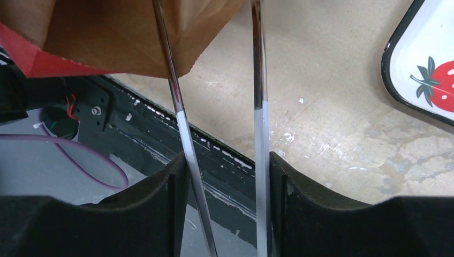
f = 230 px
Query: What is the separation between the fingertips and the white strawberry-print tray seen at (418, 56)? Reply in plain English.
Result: Distance is 19.4 cm.
